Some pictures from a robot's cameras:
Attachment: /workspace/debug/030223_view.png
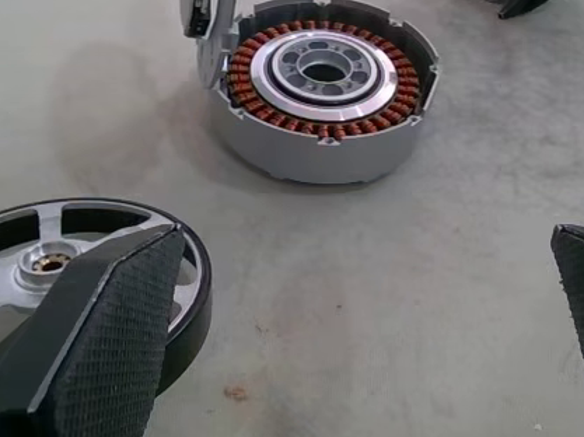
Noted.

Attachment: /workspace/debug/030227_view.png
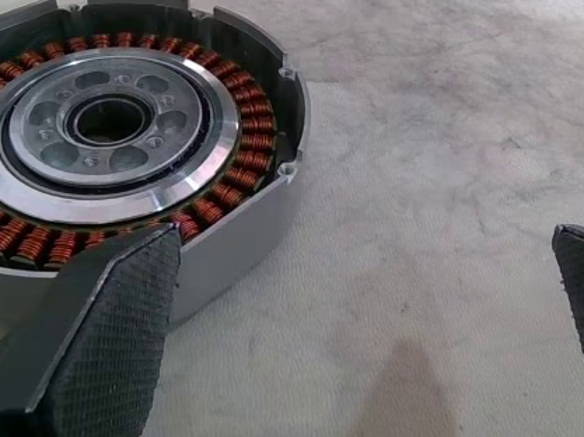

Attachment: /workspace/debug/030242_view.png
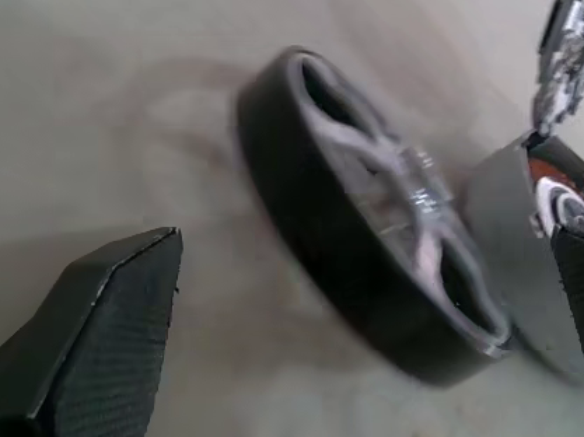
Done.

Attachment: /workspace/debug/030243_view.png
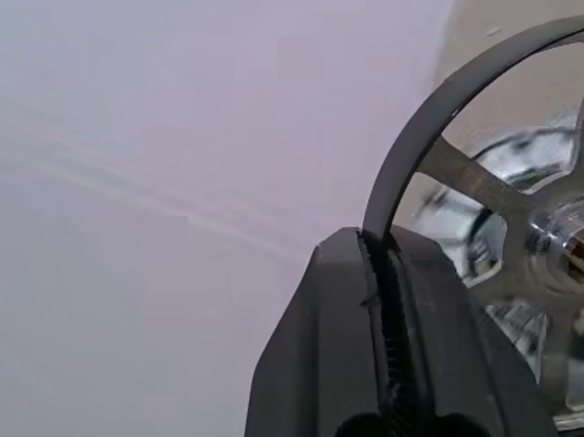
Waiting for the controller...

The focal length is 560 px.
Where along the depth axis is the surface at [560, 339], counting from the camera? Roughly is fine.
About 12 cm.
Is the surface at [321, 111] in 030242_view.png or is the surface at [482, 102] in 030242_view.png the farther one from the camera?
The surface at [482, 102] in 030242_view.png.
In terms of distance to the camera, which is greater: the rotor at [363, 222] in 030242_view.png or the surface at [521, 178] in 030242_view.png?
The surface at [521, 178] in 030242_view.png.
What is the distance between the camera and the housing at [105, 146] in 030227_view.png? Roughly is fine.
About 13 cm.
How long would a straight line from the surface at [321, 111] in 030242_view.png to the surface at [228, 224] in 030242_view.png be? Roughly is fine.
About 3 cm.
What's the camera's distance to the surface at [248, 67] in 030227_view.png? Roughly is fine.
About 15 cm.
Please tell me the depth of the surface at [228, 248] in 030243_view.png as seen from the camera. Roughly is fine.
About 64 cm.
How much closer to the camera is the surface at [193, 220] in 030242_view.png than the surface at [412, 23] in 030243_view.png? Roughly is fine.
49 cm.
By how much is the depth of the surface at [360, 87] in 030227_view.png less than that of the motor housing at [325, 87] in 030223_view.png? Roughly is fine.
3 cm.
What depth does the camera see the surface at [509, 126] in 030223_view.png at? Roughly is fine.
About 24 cm.
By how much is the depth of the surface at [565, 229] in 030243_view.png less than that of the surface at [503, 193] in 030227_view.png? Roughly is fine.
5 cm.
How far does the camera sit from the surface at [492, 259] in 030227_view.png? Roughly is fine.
About 14 cm.
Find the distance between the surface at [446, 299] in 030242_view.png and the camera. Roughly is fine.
About 11 cm.
